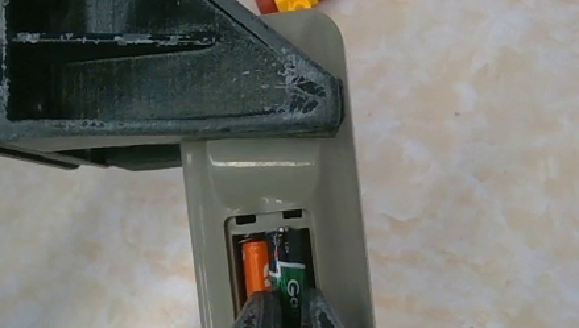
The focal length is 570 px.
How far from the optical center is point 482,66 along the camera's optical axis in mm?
428

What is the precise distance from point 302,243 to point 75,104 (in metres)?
0.068

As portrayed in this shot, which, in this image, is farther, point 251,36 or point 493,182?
point 493,182

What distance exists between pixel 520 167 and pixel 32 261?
379 mm

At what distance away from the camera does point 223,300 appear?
0.152 m

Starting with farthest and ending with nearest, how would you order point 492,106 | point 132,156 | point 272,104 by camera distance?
point 492,106 → point 132,156 → point 272,104

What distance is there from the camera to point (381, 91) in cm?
44.0

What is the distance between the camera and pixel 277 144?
0.151 m

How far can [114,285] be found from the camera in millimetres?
430

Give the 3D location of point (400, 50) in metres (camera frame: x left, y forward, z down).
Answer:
(-0.086, 0.451, -0.087)

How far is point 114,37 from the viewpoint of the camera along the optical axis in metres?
0.143

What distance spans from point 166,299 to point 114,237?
0.070m

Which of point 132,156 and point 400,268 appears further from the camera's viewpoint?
point 400,268

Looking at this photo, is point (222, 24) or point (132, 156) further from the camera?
point (132, 156)

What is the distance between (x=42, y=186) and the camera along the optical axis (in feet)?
1.582

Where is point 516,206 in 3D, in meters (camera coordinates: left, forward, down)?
(-0.154, 0.380, 0.029)

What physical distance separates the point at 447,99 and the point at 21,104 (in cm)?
33.9

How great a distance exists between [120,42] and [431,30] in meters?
0.350

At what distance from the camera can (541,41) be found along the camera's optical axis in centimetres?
42.5

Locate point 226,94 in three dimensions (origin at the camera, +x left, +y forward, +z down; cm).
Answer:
(1.6, 14.4, -1.7)

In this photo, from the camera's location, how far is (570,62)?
412mm

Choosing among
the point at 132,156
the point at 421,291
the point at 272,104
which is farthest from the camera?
the point at 421,291
